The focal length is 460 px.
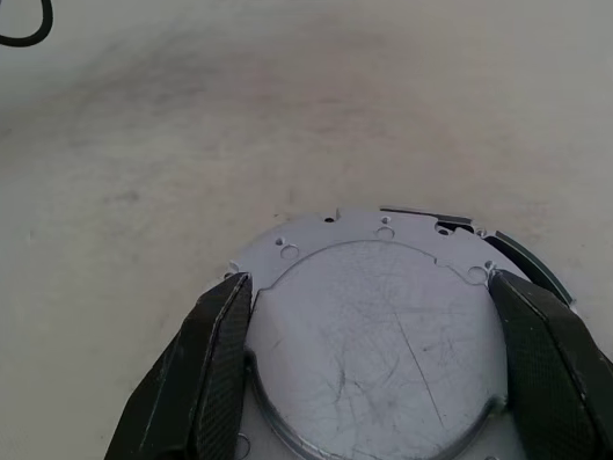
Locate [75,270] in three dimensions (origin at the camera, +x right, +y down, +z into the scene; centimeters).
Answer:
(-8.0, 1.4, 16.1)

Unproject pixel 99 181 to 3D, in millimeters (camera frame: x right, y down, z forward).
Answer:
(-87, -21, 193)

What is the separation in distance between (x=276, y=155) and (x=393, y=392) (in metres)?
0.118

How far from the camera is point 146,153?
199 mm

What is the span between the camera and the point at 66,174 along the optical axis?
199mm

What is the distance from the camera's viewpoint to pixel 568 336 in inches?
2.94

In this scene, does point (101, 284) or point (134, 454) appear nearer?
point (134, 454)

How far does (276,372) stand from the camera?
0.302 ft

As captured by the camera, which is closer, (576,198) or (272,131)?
(576,198)

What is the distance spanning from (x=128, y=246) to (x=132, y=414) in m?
0.107

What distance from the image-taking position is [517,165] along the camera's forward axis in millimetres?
157

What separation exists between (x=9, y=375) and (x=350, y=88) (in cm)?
16.6

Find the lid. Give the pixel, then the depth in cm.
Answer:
[373,348], 9.4 cm

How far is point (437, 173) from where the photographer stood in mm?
162

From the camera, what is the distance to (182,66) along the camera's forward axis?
243mm

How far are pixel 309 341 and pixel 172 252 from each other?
80 millimetres

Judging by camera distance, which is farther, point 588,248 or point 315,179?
point 315,179

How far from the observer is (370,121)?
0.188m
